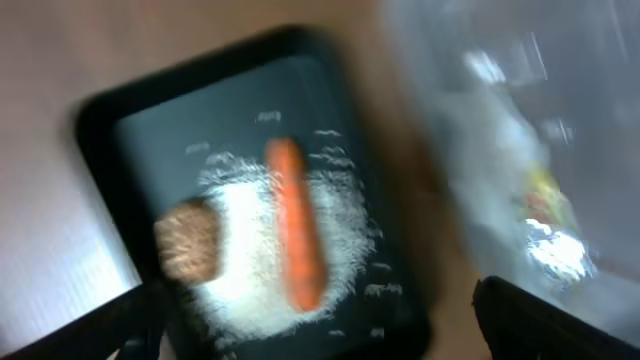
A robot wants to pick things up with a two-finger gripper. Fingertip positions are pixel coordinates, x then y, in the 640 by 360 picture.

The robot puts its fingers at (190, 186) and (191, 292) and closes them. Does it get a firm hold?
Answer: Yes

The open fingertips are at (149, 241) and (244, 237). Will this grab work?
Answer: No

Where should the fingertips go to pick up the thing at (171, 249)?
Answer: [[153, 205], [242, 274]]

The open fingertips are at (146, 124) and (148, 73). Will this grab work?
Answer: Yes

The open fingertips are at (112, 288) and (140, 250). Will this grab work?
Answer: No

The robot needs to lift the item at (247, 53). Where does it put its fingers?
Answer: [[145, 73], [185, 109]]

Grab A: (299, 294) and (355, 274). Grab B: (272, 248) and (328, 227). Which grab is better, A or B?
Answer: B

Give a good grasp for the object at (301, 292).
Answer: [[264, 232], [329, 219]]

